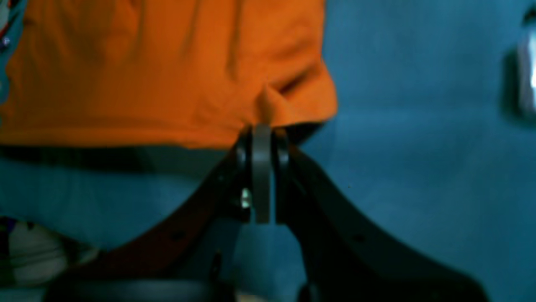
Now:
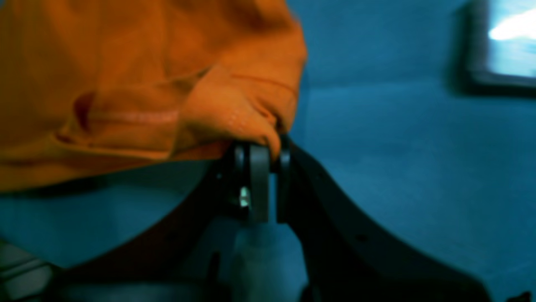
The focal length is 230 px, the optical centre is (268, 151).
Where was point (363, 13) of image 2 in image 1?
[419, 50]
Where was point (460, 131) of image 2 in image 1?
[510, 158]
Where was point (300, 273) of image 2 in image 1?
hidden
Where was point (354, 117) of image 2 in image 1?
[407, 138]
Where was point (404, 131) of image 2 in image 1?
[455, 154]
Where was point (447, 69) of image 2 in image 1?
[497, 101]
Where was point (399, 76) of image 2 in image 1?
[451, 105]
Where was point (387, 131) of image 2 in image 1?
[438, 153]
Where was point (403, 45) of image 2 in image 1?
[455, 78]
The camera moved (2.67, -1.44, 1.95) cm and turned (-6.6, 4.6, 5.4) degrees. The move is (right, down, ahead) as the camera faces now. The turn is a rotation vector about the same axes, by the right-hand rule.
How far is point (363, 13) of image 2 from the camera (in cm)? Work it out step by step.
Same point in image 1: (419, 50)
Lens distortion: small
Without the rotation = (419, 50) rotated by (6.6, -4.6, -5.4) degrees = (391, 9)
Parallax in x = 391 - 363 = 28 px
Pixels from centre = 391 - 268 = 123 px
Depth = (focal length * move right - pixels from centre * move ahead) / parallax = (230 * 2.67 - 123 * 1.95) / 28 = (614.1 - 239.85) / 28 = 374.25 / 28 = 13.4 cm
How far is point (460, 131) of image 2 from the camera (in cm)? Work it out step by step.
Same point in image 1: (510, 158)
Lens distortion: small
Without the rotation = (510, 158) rotated by (6.6, -4.6, -5.4) degrees = (474, 111)
Parallax in y = 111 - 131 = -20 px
Pixels from centre = 111 - 151 = -40 px
Depth = (focal length * move down - pixels from centre * move ahead) / parallax = (230 * (-1.44) - (-40) * 1.95) / (-20) = (-331.2 - (-78)) / (-20) = -253.2 / (-20) = 12.7 cm
